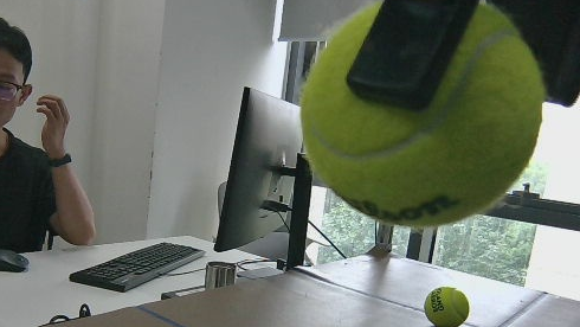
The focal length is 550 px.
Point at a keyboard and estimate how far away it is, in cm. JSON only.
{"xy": [130, 269], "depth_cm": 130.9}
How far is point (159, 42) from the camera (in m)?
2.364
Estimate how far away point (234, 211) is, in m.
1.072
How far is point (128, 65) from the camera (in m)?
2.470
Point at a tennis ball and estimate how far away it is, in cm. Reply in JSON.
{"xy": [432, 165], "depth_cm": 16.2}
